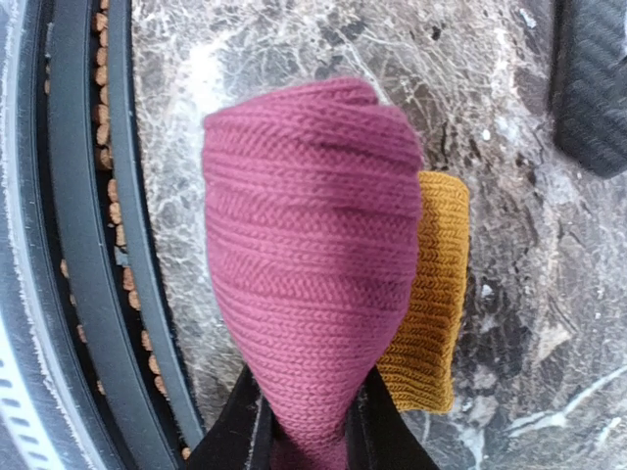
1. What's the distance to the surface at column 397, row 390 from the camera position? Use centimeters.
Close to 8.6 centimeters.
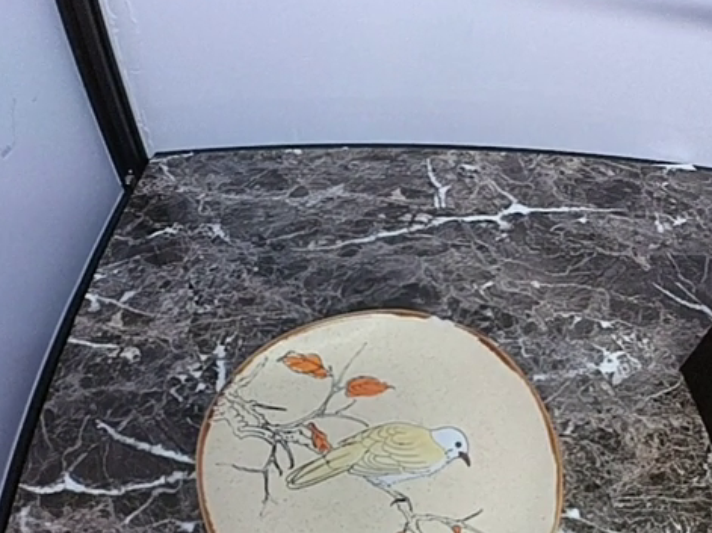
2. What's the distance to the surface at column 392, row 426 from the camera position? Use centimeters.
Close to 29.0 centimeters.
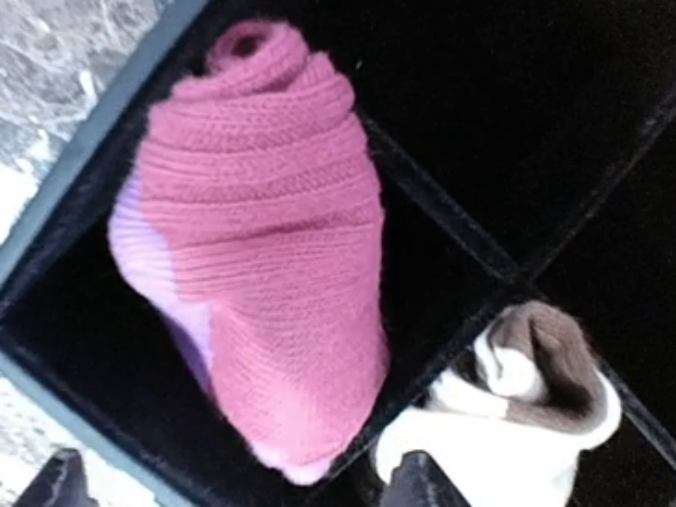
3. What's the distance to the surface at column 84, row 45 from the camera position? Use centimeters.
Close to 17.4 centimeters.
